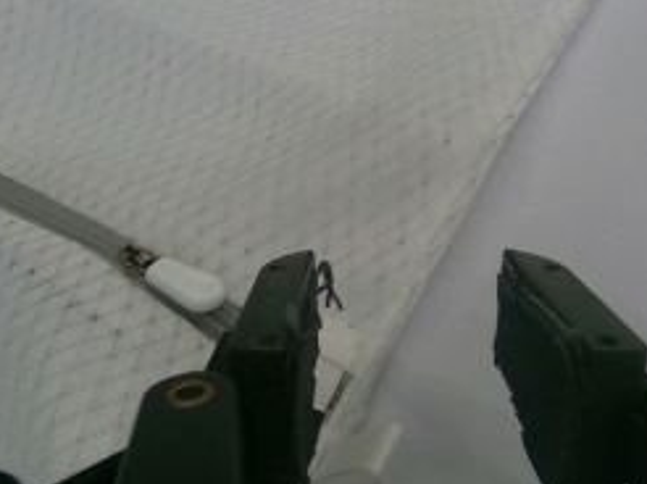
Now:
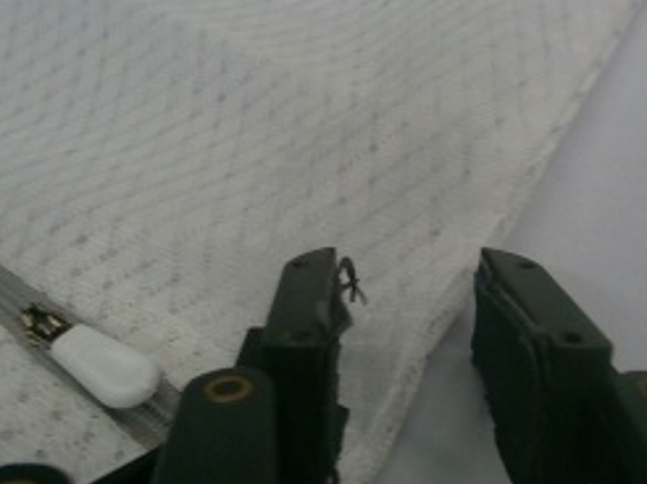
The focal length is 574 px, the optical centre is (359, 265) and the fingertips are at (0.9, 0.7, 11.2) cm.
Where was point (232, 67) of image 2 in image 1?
[266, 81]
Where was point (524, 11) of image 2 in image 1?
[484, 37]
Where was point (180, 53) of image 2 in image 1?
[224, 73]
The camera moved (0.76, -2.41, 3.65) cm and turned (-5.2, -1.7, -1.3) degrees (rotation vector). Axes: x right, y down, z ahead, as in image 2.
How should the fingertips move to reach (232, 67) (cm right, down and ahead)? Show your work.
In image 1: (266, 81)
Lens distortion: small
Corrected for the turn = (266, 81) rotated by (5.2, 1.7, 1.3) degrees = (285, 21)
Shift in x = 285 - 232 = 53 px
Pixels from centre = 285 - 359 = -74 px
Depth = (focal length × move right - pixels from centre × move ahead) / shift = (574 × 0.76 - (-74) × 3.65) / 53 = (436.24 - (-270.1)) / 53 = 706.34 / 53 = 13.3 cm
Right of the camera = (x - centre x) × depth / focal length = (232 - 359) × 13.3 / 574 = -2.9 cm
Down from the camera = (y - centre y) × depth / focal length = (67 - 265) × 13.3 / 574 = -4.6 cm
Offset = (right, down, depth) - fingertips = (-2.9, -4.6, 13.3) - (0.9, 0.7, 11.2) = (-3.8, -5.3, 2.1) cm
Between the fingers? no
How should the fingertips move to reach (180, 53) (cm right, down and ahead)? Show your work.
In image 1: (224, 73)
Lens distortion: small
Corrected for the turn = (224, 73) rotated by (5.2, 1.7, 1.3) degrees = (242, 12)
Shift in x = 242 - 180 = 62 px
Pixels from centre = 242 - 359 = -117 px
Depth = (focal length × move right - pixels from centre × move ahead) / shift = (574 × 0.76 - (-117) × 3.65) / 62 = (436.24 - (-427.05)) / 62 = 863.29 / 62 = 13.9 cm
Right of the camera = (x - centre x) × depth / focal length = (180 - 359) × 13.9 / 574 = -4.3 cm
Down from the camera = (y - centre y) × depth / focal length = (53 - 265) × 13.9 / 574 = -5.1 cm
Offset = (right, down, depth) - fingertips = (-4.3, -5.1, 13.9) - (0.9, 0.7, 11.2) = (-5.2, -5.8, 2.7) cm
Between the fingers? no
